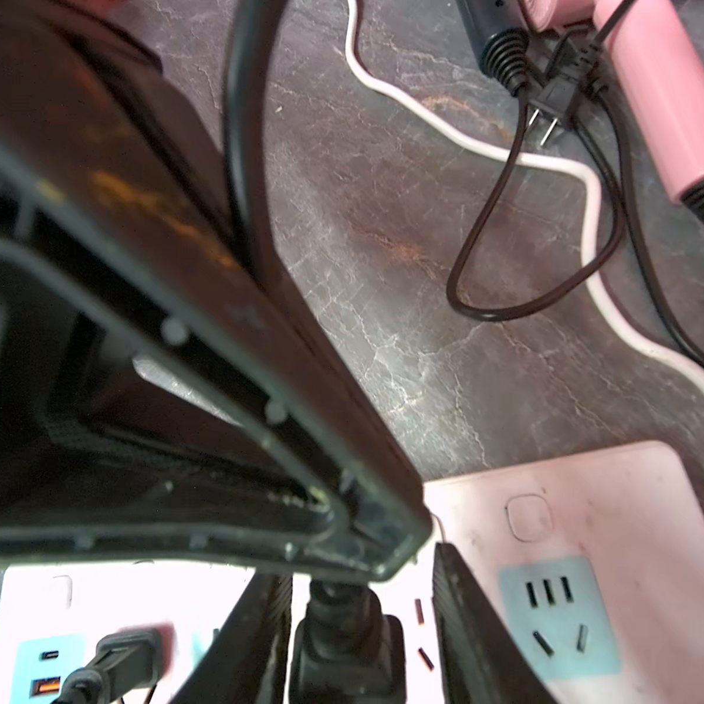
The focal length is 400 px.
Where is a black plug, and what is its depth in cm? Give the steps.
Location: (342, 646)
Endpoints: (295, 641), (403, 641)
Apparent size = 403 − 295 = 108 px
True size ≈ 2.2 cm
Depth = focal length × true size / apparent size = 400 × 2.2 / 108 = 8.1 cm
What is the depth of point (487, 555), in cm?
15.2
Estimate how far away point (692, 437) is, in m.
0.18
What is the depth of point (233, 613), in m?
0.07
